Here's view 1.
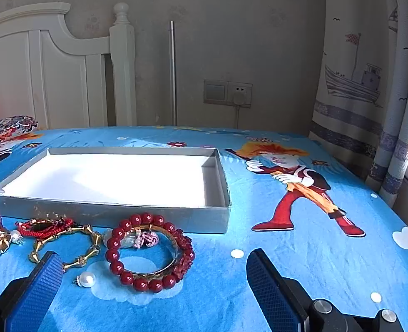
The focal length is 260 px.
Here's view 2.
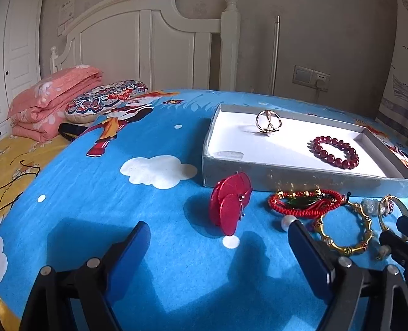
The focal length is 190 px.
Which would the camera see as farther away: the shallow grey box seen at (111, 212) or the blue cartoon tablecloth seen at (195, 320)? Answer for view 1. the shallow grey box
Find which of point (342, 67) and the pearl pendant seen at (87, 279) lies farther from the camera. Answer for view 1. point (342, 67)
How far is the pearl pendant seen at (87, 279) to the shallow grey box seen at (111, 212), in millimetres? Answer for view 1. around 82 mm
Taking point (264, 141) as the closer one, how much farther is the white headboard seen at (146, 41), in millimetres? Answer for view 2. around 555 mm
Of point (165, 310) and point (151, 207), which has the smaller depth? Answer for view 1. point (165, 310)
